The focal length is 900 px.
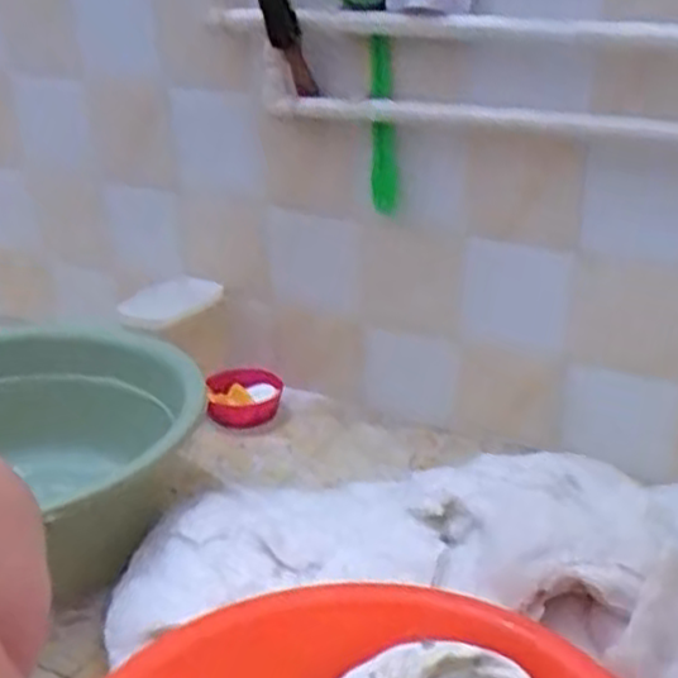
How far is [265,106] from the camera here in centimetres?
112.8

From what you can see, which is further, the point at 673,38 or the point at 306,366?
the point at 306,366

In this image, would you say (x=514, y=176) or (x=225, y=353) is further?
(x=225, y=353)

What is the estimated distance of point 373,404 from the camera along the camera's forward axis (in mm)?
1253

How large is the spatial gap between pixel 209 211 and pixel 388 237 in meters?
0.272

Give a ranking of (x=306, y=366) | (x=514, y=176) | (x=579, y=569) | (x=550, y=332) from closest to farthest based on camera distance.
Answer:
1. (x=579, y=569)
2. (x=514, y=176)
3. (x=306, y=366)
4. (x=550, y=332)

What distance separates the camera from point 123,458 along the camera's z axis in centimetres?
109.2

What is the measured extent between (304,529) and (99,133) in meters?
0.724

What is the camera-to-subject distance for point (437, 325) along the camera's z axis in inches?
46.08

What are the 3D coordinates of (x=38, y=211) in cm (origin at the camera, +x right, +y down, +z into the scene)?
(-45.1, -19.0, 139.9)

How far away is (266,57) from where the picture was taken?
108.6cm

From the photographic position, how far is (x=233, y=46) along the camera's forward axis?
3.682 feet

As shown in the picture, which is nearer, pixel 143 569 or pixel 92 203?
pixel 143 569

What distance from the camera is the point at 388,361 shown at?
123.5cm

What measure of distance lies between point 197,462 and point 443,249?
0.406 metres

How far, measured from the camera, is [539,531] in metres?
0.758

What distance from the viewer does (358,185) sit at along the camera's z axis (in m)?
1.125

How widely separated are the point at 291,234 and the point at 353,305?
0.132m

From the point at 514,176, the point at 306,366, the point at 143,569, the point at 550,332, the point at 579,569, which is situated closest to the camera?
the point at 579,569

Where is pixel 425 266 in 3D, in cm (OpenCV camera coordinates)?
(10.8, -9.0, 112.8)

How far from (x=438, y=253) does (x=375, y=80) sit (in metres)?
0.213

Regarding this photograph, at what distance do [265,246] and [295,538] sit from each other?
0.547 m

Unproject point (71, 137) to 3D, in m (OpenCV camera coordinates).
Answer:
(-0.383, -0.288, 1.341)
